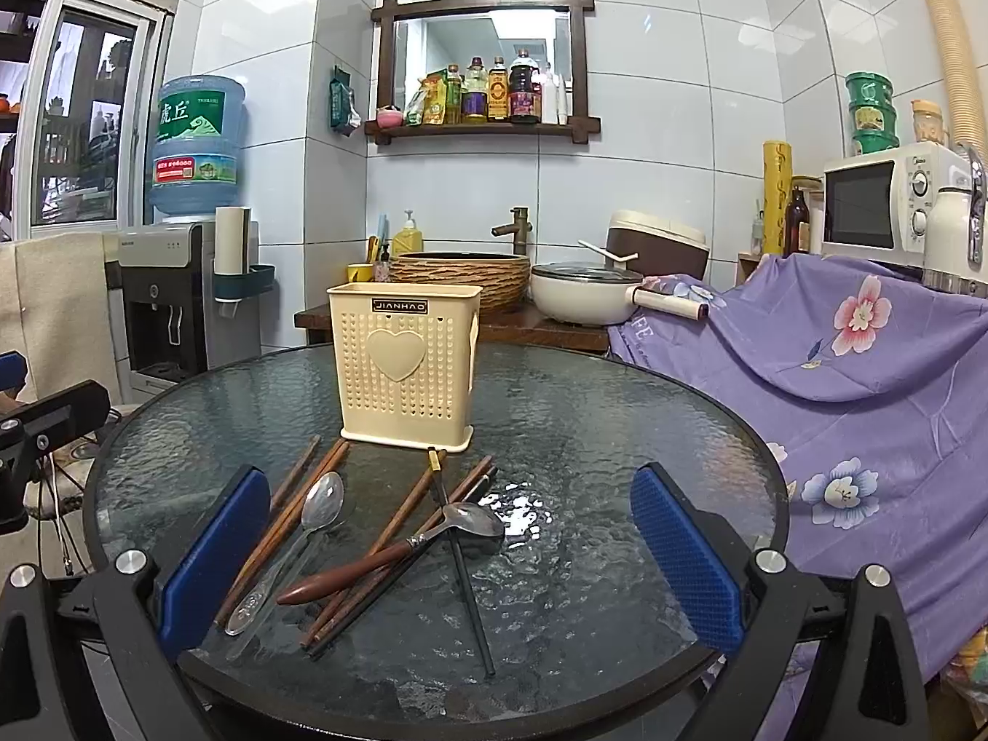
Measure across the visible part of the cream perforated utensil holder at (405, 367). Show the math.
True span ≈ 13.6 cm
Edge pixels: (335, 360), (473, 369)
Apparent span = sqrt((473 - 335)^2 + (369 - 360)^2) = 138 px
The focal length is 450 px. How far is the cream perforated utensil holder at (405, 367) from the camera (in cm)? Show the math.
Distance from the camera = focal length * true span / apparent span = 450 * 13.6 / 138 = 44.3 cm
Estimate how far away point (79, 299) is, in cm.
90.1
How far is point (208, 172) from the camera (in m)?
1.00
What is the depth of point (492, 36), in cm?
128.8
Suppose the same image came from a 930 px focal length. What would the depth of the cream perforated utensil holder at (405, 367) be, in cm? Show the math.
Distance from the camera = focal length * true span / apparent span = 930 * 13.6 / 138 = 91.7 cm
